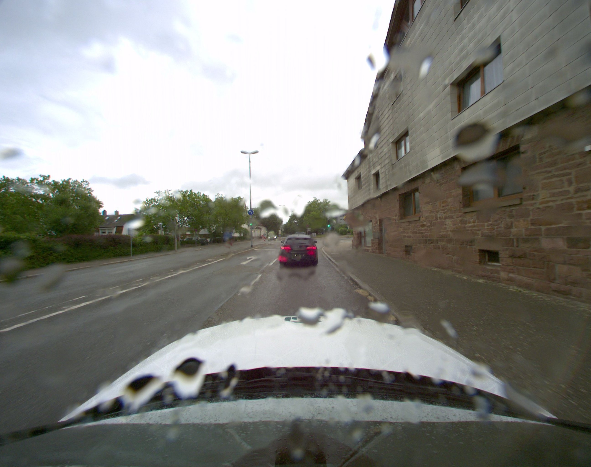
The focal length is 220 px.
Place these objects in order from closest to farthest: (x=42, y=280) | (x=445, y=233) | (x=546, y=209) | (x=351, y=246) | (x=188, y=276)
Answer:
(x=546, y=209)
(x=445, y=233)
(x=188, y=276)
(x=42, y=280)
(x=351, y=246)

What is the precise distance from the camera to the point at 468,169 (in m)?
6.64

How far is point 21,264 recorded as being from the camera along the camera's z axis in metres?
11.7

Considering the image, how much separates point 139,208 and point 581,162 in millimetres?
56976

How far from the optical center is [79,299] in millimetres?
5289

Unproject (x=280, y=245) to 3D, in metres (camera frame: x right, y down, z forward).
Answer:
(-0.87, 0.60, 10.06)

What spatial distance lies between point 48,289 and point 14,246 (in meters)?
8.69

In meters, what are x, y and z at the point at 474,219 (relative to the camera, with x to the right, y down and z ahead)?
(4.91, -0.34, 6.22)

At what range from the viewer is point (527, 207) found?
4.79m

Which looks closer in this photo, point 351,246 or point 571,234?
point 571,234

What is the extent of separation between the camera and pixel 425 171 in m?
8.40

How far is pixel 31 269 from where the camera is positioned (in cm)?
1206

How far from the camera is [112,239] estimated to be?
57.8ft

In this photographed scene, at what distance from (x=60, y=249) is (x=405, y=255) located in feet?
65.2

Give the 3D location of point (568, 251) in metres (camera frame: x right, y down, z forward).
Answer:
(4.91, 0.35, 4.03)

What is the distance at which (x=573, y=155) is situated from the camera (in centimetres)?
401

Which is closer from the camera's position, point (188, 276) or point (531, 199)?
point (531, 199)

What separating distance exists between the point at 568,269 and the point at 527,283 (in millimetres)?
789

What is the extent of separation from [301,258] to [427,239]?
5085 mm

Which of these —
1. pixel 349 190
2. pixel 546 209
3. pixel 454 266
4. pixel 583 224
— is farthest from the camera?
pixel 349 190

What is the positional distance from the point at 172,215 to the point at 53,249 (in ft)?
108

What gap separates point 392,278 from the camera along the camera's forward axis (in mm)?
6741

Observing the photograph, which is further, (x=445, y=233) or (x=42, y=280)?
(x=42, y=280)
